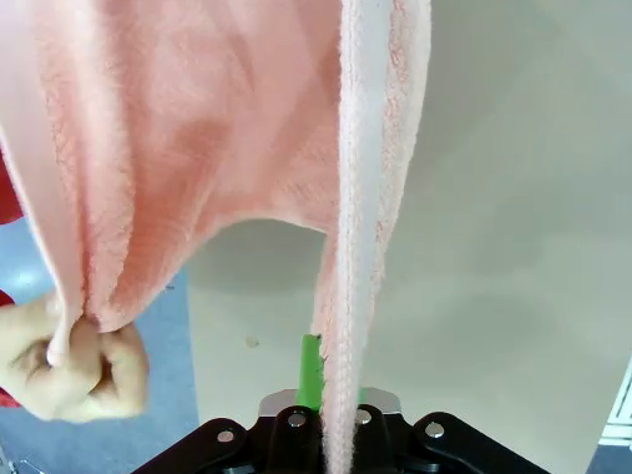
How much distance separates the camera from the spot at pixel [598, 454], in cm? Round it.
about 147 cm
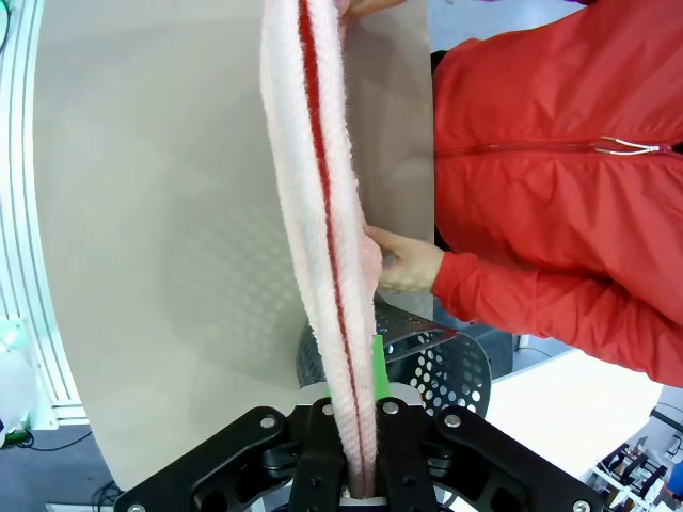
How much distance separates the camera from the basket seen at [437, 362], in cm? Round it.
about 57 cm
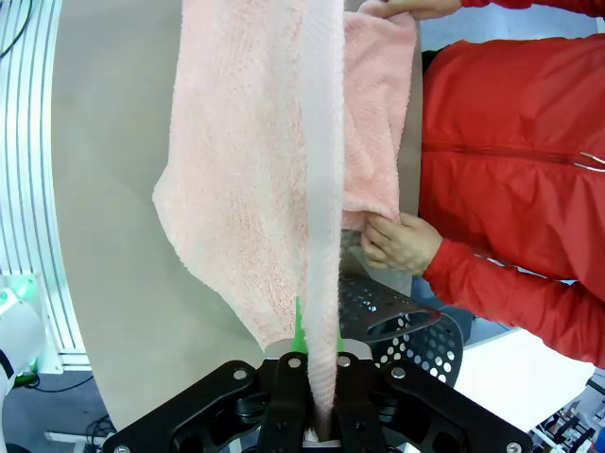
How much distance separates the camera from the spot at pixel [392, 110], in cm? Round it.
about 53 cm
